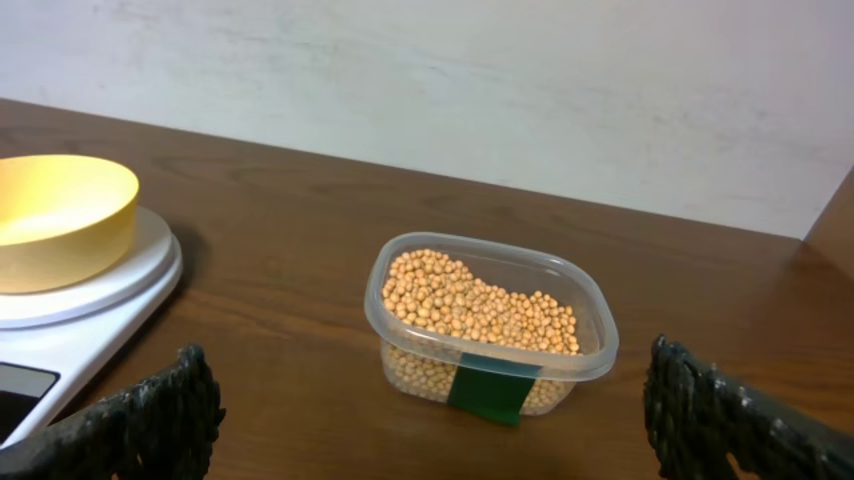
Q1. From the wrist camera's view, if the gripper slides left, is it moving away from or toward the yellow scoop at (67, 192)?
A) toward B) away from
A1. A

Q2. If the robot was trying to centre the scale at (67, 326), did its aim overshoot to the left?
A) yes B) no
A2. B

